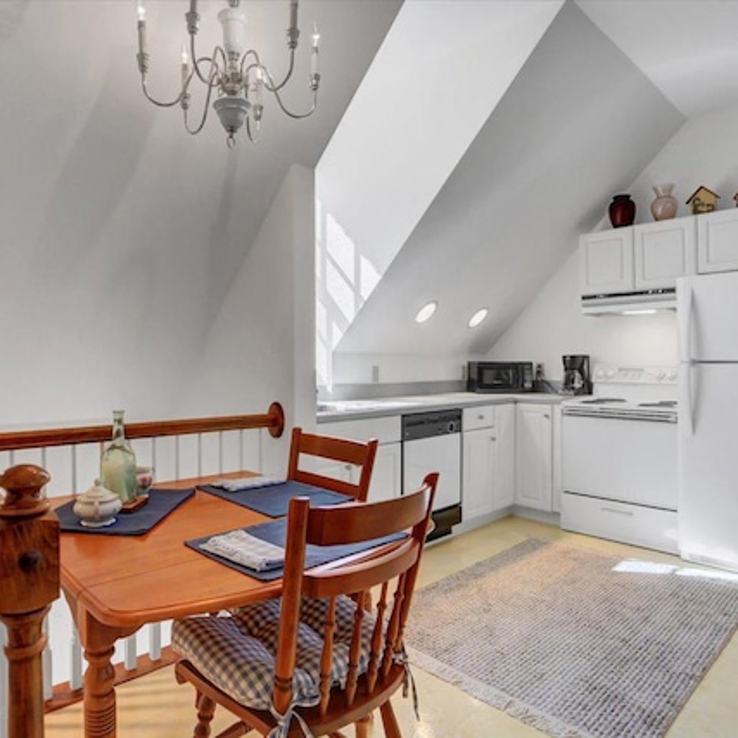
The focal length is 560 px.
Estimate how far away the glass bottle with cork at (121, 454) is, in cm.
164.3
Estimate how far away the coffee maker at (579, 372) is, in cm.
442.2
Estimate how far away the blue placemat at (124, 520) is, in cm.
156.7
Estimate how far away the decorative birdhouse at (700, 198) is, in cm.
373.3
